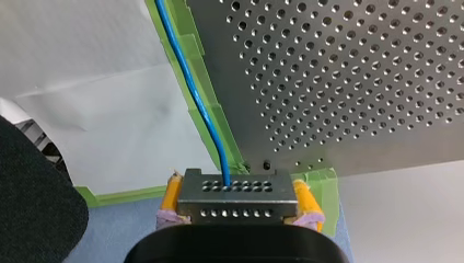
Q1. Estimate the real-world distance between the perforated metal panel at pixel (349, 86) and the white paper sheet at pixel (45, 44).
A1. Estimated: 14.2 in.

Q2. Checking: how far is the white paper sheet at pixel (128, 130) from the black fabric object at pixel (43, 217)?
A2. Around 8.5 in.

